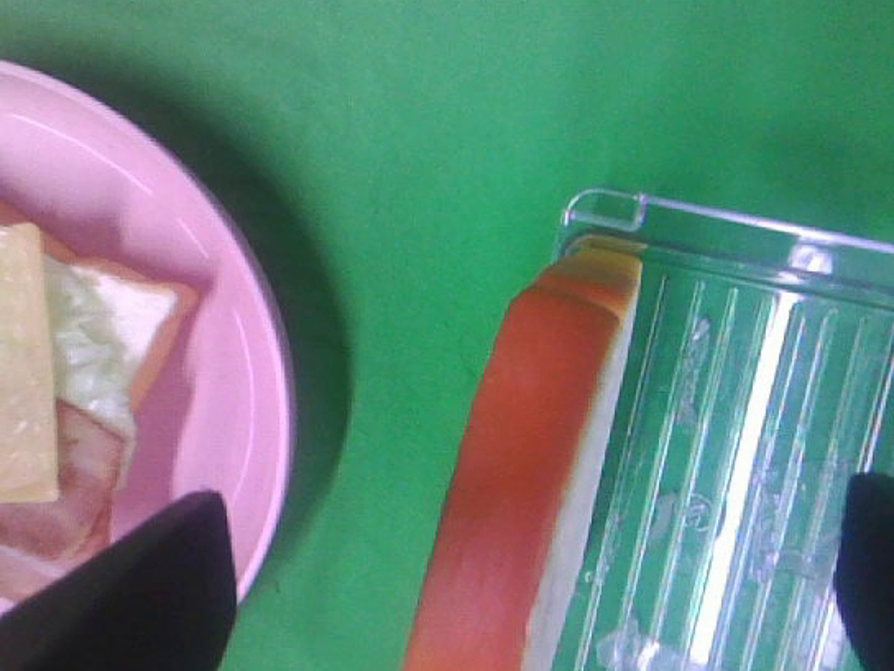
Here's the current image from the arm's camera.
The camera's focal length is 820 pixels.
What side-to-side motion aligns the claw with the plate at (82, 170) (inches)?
left by 5.4 in

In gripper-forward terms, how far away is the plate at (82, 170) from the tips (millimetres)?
roughly 163 mm

